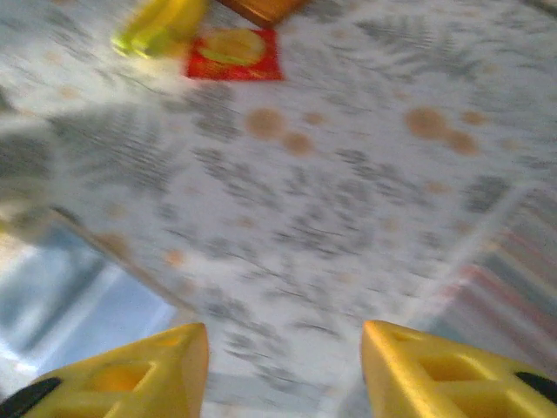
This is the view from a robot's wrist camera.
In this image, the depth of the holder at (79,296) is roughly 268 millimetres.
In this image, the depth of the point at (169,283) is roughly 284 millimetres.
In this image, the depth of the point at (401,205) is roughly 322 millimetres.
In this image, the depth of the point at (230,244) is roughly 300 millimetres.
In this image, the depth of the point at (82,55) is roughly 381 millimetres.
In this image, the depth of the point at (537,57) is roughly 410 millimetres.
